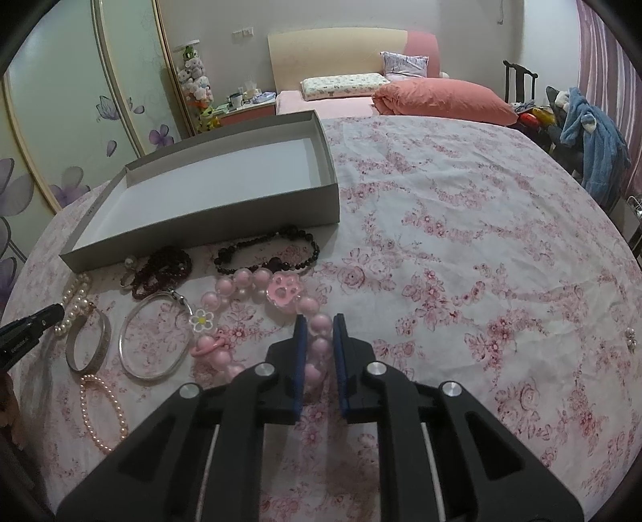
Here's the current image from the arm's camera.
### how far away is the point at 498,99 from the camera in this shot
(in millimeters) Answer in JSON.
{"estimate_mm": 798}

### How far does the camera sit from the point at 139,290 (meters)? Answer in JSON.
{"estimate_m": 0.164}

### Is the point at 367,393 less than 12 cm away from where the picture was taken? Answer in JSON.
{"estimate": true}

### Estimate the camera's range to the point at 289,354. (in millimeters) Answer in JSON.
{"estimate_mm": 85}

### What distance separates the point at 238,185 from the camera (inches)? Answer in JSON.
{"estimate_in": 9.4}

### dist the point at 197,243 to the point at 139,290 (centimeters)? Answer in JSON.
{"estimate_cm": 6.6}

